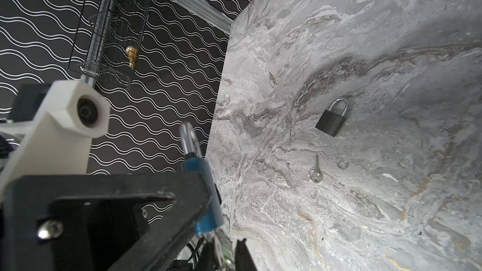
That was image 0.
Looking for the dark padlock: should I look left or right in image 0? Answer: right
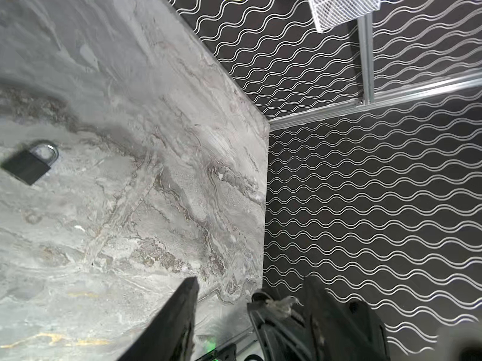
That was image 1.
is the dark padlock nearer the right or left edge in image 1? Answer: left
